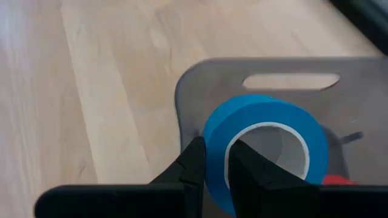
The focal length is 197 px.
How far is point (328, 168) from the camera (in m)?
0.159
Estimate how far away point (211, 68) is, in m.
0.206
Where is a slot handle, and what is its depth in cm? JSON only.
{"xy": [291, 81], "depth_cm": 19.6}
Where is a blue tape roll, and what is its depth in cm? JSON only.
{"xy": [266, 139], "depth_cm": 11.0}
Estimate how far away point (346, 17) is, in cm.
21.8
